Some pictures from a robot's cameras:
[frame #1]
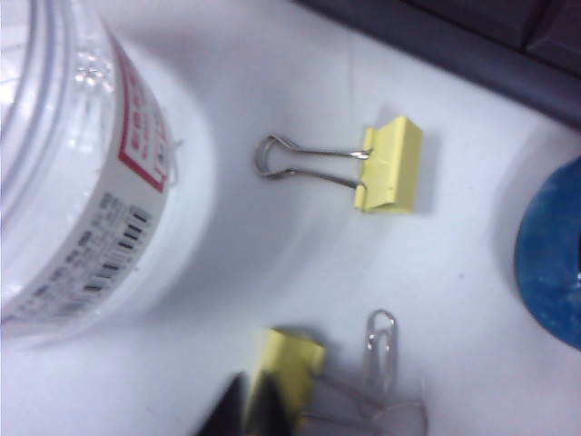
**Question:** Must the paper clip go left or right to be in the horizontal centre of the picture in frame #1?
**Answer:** Left.

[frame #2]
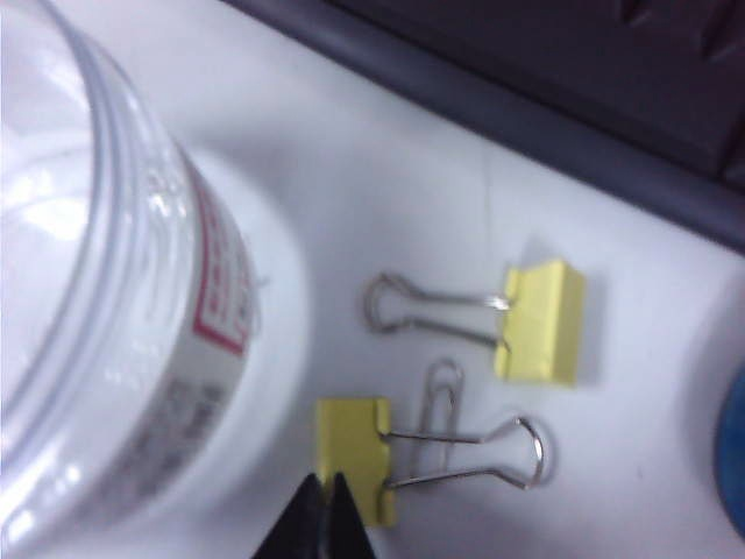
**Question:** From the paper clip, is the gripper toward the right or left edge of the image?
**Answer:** Left.

